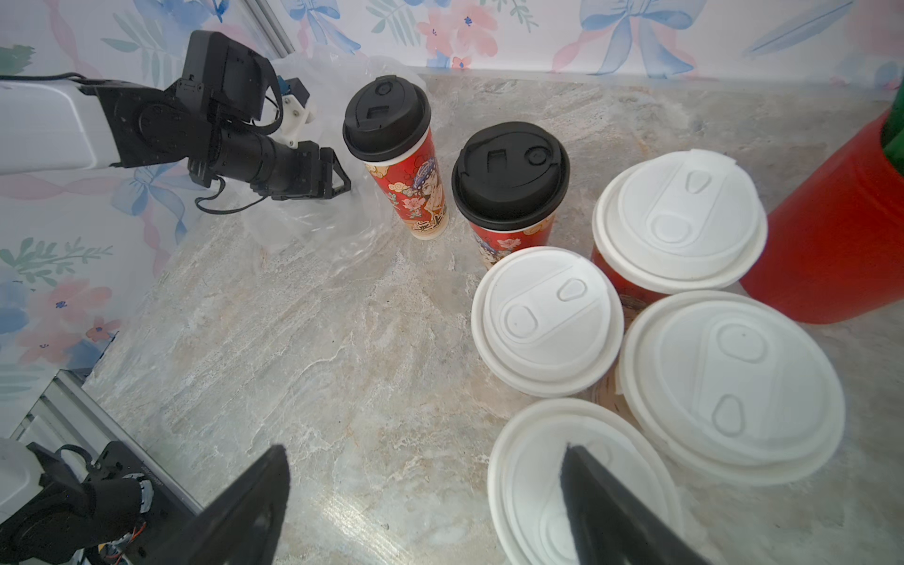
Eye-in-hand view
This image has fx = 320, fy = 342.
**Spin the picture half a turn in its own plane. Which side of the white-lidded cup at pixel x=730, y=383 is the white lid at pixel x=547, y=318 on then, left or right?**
Right

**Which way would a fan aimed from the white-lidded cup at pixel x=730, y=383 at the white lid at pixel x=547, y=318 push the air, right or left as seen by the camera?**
Left

